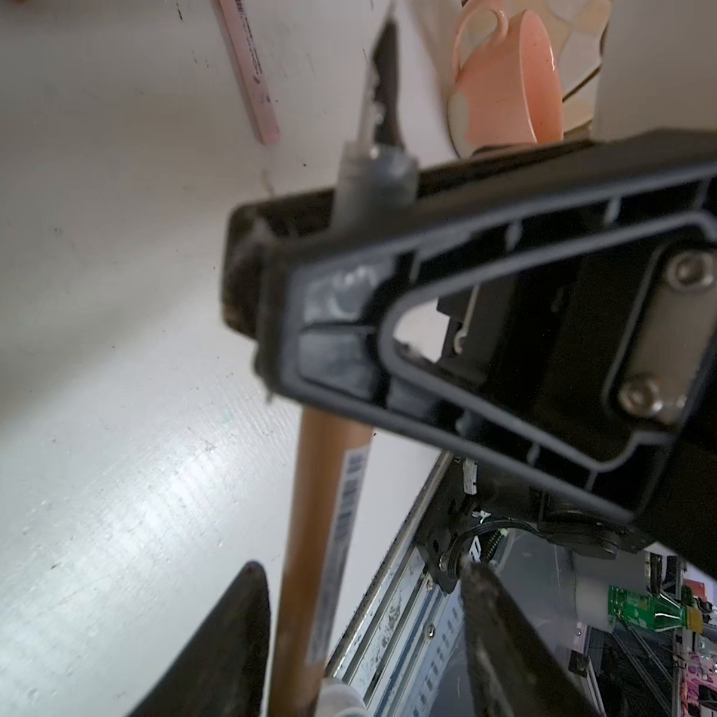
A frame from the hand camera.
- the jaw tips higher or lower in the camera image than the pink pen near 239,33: Lower.
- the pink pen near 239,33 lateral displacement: 0.061 meters left.
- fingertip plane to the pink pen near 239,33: 0.186 meters.
